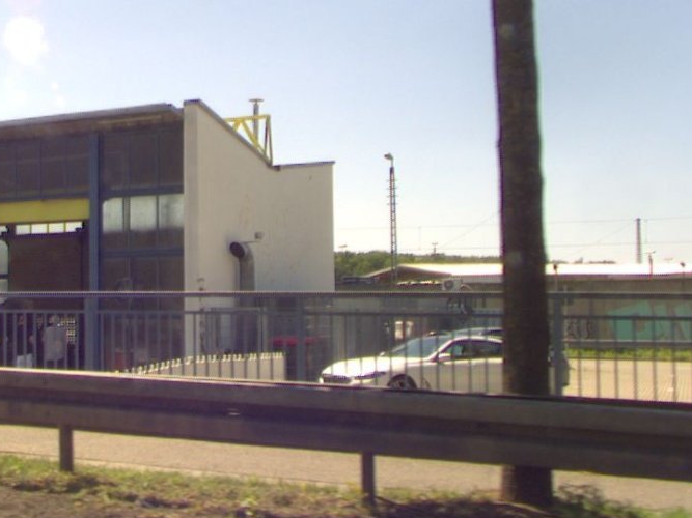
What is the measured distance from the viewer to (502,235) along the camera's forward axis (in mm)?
5604

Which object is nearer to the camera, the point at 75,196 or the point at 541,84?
the point at 541,84

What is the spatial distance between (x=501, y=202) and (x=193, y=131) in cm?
1740

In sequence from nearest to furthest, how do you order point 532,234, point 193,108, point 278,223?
point 532,234
point 193,108
point 278,223

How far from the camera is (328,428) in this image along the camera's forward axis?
5414 mm

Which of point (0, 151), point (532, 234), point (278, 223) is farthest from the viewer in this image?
point (278, 223)

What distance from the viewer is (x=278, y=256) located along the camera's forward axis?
1076 inches

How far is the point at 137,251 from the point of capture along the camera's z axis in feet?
74.2

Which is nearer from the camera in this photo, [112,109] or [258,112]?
[112,109]

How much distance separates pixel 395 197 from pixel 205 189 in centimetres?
3411

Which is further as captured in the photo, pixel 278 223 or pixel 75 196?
pixel 278 223

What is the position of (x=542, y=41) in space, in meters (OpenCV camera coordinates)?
(0.98, -1.09, 5.70)

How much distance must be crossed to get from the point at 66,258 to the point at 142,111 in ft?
46.7

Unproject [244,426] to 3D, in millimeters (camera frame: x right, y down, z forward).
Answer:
(-551, 872, 5542)

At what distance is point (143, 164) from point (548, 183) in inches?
712

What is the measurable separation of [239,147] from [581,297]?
17.2 m

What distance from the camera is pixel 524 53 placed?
559 centimetres

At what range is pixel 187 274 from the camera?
22151 mm

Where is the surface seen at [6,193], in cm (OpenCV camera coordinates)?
(-821, -155, 2385)

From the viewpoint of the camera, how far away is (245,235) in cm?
2498

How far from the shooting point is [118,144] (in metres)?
22.9

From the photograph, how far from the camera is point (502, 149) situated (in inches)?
222

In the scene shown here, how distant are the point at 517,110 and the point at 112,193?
18.4 meters
